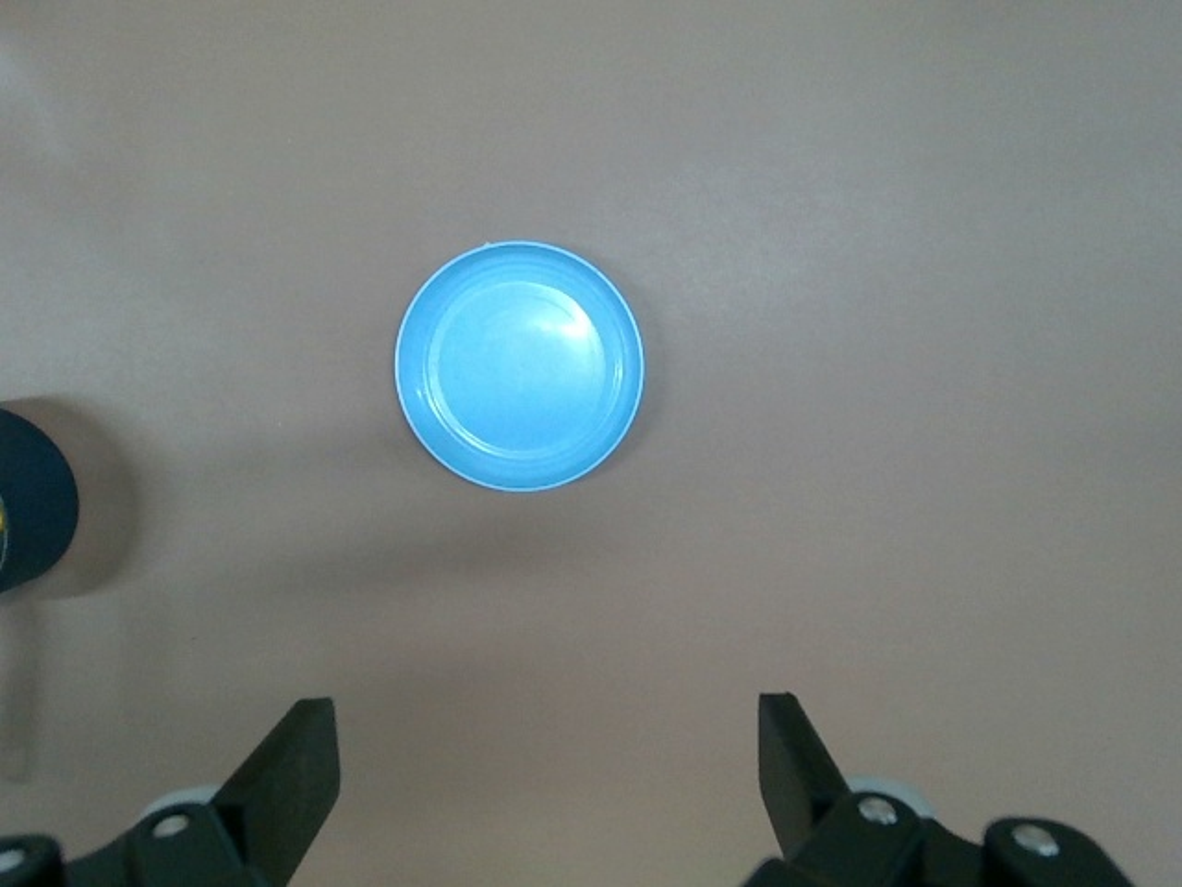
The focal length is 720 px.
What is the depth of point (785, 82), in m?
0.555
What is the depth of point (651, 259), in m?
0.576
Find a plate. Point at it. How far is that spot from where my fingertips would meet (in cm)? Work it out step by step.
Where the fingertips would meet: pixel (548, 706), depth ~ 16.4 cm
Plate: pixel (519, 352), depth ~ 58.1 cm
Forward = object depth - fingertip depth = 58.1 - 16.4 = 41.7 cm
Right of the fingertips ~ -5.1 cm
Down from the fingertips ~ -13.6 cm
Total distance = sqrt(forward**2 + right**2 + down**2) = sqrt(41.7**2 + (-5.1)**2 + (-13.6)**2) = 44.2 cm
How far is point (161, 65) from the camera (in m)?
0.554
